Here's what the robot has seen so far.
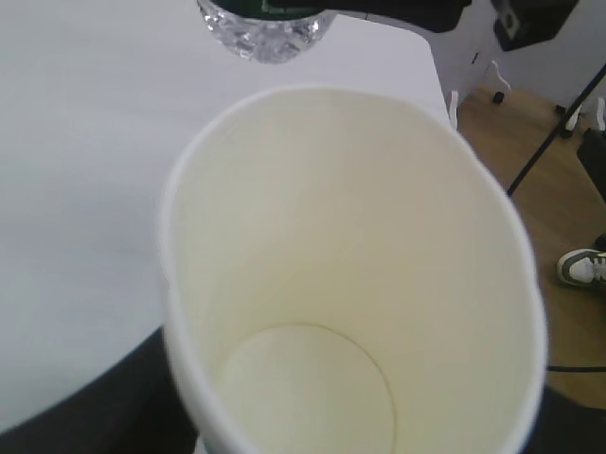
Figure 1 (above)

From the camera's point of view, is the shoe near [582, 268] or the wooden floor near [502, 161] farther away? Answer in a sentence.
My answer is the wooden floor.
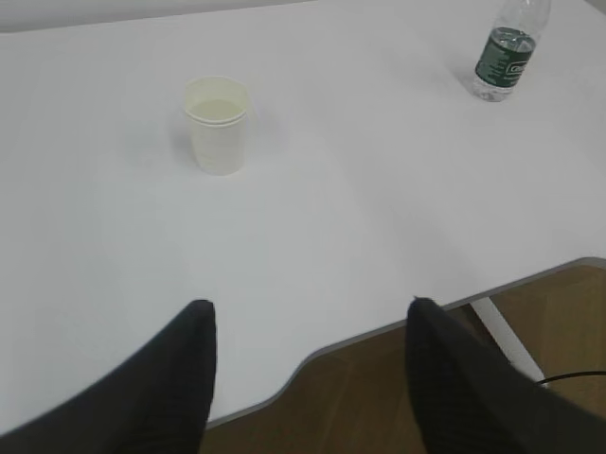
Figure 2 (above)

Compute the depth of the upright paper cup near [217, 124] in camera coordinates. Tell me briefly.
About 0.44 m.
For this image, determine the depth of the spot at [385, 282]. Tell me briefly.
Somewhere near 0.44 m.
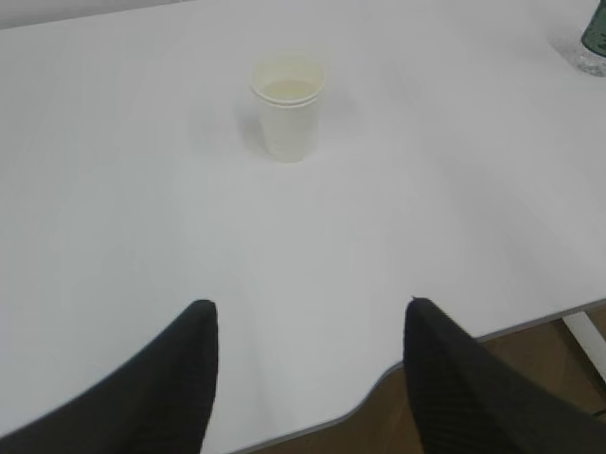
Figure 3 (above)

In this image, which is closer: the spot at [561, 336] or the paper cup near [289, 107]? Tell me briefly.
Should be the paper cup near [289, 107].
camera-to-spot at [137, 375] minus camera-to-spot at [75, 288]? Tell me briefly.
-0.30 m, approximately.
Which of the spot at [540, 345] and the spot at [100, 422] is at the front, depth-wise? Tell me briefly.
The spot at [100, 422].
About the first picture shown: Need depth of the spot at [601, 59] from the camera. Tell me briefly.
Looks like 1.81 m.
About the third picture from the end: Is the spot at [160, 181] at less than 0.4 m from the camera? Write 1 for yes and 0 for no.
1
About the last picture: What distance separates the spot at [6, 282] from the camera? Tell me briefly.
About 0.38 m.
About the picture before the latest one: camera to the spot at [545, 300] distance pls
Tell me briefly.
Somewhere near 1.32 m.
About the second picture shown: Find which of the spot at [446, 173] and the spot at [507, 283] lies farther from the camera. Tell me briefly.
Probably the spot at [446, 173].
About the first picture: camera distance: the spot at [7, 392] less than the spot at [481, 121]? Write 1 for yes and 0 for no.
1
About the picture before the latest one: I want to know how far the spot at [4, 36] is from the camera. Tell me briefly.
Close to 0.64 m.
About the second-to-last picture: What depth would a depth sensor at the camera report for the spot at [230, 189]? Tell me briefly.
0.50 m, roughly.
